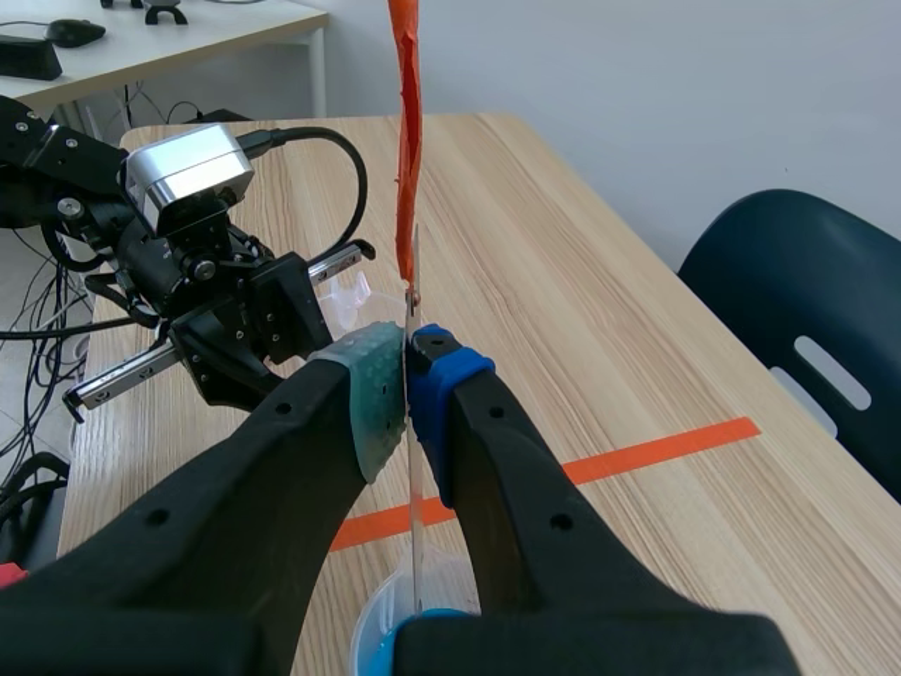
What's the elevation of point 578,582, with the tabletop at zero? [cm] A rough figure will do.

~30 centimetres.

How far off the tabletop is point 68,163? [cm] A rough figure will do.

~22 centimetres.

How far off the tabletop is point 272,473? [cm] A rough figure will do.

~29 centimetres.

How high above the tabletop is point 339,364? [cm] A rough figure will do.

~29 centimetres.

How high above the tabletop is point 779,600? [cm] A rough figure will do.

~0 centimetres.

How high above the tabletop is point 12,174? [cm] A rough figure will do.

~21 centimetres.

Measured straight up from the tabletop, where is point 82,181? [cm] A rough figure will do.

~21 centimetres.

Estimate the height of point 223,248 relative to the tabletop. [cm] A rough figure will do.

~20 centimetres.

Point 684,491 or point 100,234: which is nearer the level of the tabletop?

Point 684,491.

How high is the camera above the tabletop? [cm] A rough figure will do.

~36 centimetres.

